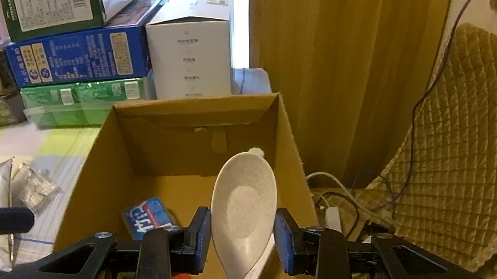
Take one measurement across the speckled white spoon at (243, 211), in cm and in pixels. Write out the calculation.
Physical size ≈ 6.0 cm
Endpoints: (243, 152), (243, 277)
Size in the image = 277 - 152 = 125 px
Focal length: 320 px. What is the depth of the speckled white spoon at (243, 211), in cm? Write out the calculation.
Distance = focal length * physical size / size in the image = 320 * 6.0 / 125 = 15.4 cm
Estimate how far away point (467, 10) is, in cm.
54.9
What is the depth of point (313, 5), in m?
0.623
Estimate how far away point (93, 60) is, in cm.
47.2
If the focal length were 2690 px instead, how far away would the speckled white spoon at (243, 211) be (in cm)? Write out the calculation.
Distance = focal length * physical size / size in the image = 2690 * 6.0 / 125 = 129.1 cm
